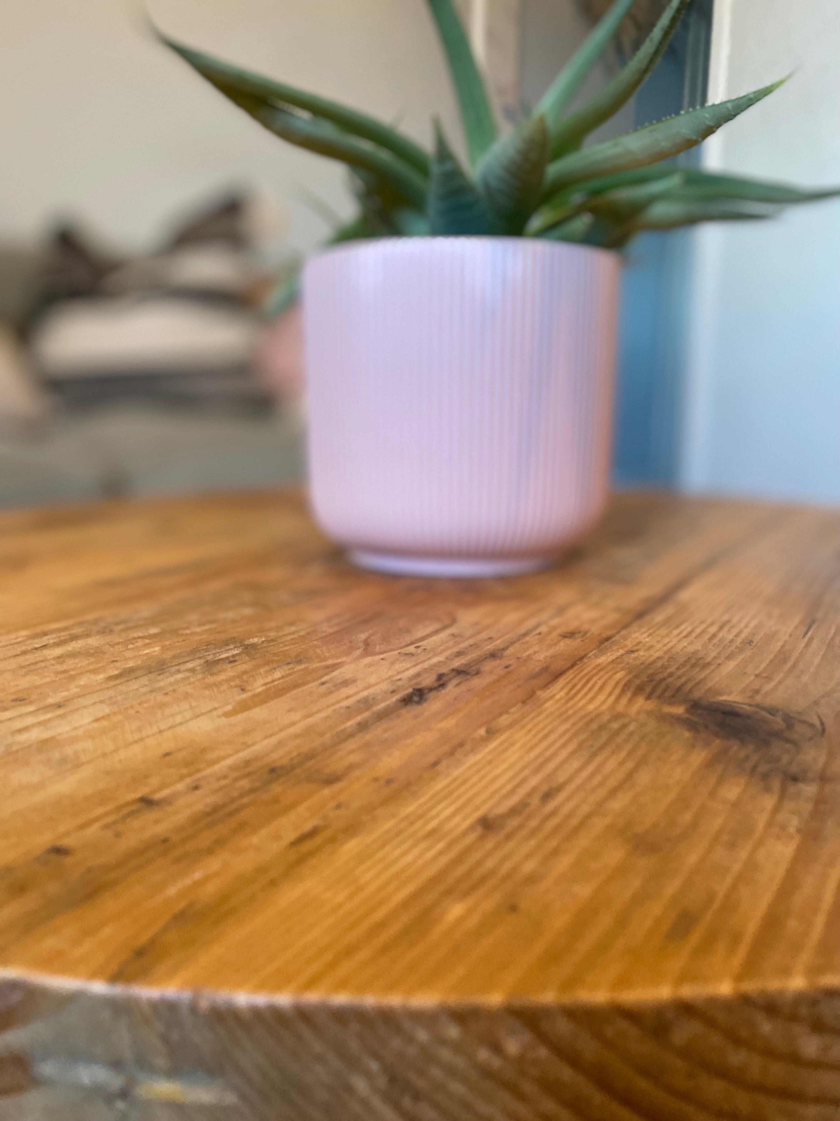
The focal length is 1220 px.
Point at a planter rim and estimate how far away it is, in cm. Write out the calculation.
Position in the image: (456, 240)
Endpoints: (308, 258), (617, 251)
Span in the image = sqrt((617 - 308)**2 + (258 - 251)**2) = 309 px
Actual span ~ 13.5 cm
Distance = focal length * actual span / span in the image = 1220 * 13.5 / 309 = 53.3 cm
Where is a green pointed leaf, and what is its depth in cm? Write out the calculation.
Position in the image: (304, 102)
Endpoints: (158, 35), (427, 156)
Span in the image = sqrt((427 - 158)**2 + (156 - 35)**2) = 295 px
Actual span ~ 12.0 cm
Distance = focal length * actual span / span in the image = 1220 * 12.0 / 295 = 49.6 cm
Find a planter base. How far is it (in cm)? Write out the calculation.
Position in the image: (446, 565)
Endpoints: (350, 558), (553, 563)
Span in the image = sqrt((553 - 350)**2 + (563 - 558)**2) = 203 px
Actual span ~ 9.4 cm
Distance = focal length * actual span / span in the image = 1220 * 9.4 / 203 = 56.5 cm
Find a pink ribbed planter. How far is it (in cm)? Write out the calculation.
Position in the image: (458, 399)
Endpoints: (438, 574), (478, 238)
Span in the image = sqrt((478 - 438)**2 + (574 - 238)**2) = 338 px
Actual span ~ 14.8 cm
Distance = focal length * actual span / span in the image = 1220 * 14.8 / 338 = 53.4 cm
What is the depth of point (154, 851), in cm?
31.9
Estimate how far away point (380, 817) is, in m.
0.331
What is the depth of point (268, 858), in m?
0.317
